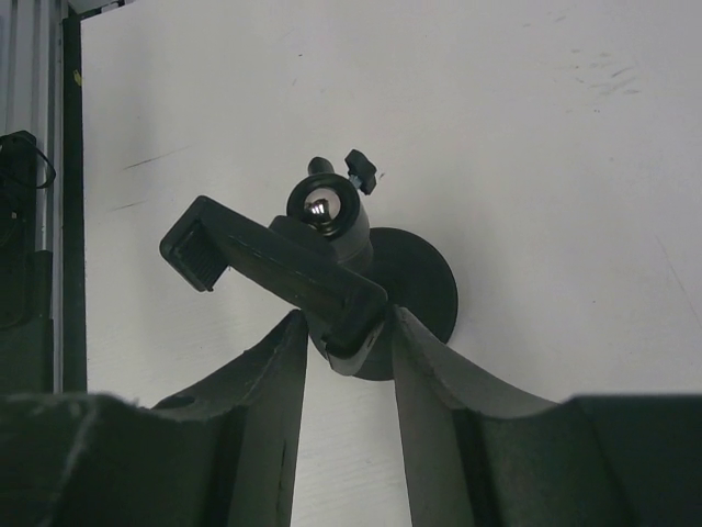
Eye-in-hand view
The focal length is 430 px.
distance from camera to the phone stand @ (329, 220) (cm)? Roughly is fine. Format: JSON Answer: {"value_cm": 15}
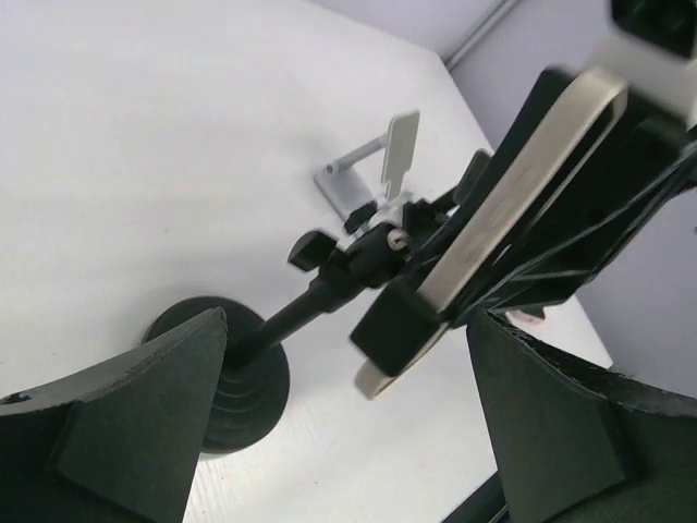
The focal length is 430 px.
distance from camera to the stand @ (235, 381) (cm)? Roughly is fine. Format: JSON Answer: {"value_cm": 29}
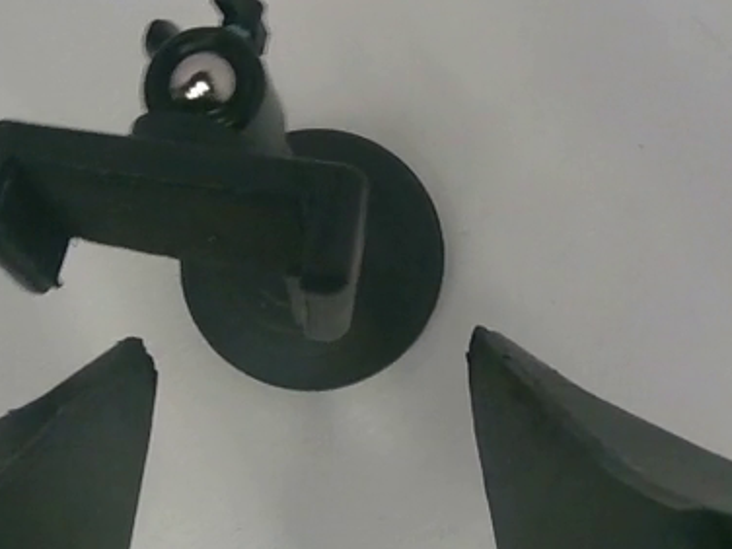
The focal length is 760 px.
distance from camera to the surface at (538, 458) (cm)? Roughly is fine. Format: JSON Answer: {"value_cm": 11}
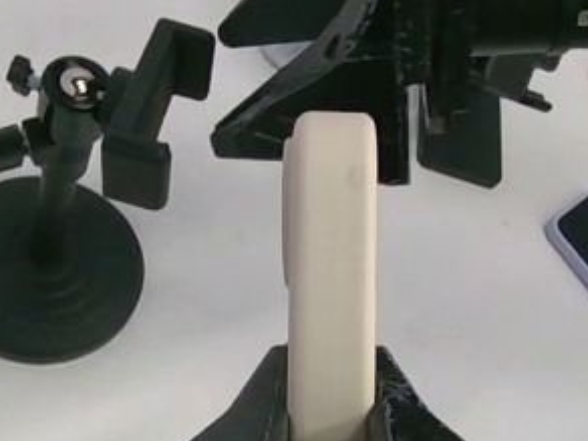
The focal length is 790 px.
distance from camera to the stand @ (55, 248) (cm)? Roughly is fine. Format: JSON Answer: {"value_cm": 43}
